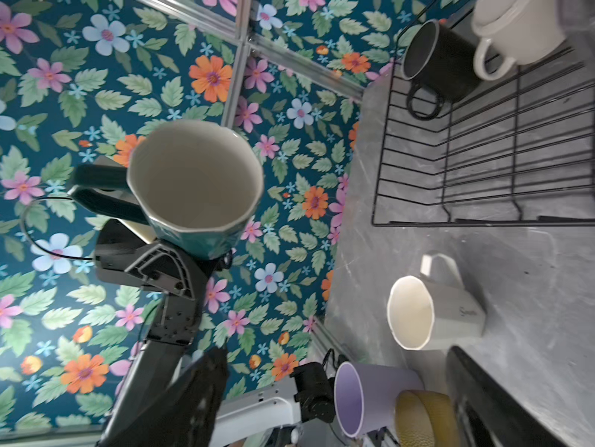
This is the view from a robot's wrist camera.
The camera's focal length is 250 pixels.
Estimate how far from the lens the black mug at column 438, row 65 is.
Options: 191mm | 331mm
331mm
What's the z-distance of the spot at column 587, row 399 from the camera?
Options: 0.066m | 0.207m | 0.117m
0.207m
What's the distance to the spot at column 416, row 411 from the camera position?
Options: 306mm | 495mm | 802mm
306mm
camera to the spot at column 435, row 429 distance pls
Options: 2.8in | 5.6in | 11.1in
11.1in
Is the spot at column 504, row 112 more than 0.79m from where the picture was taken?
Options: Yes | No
No
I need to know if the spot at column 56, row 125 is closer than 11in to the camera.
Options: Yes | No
No
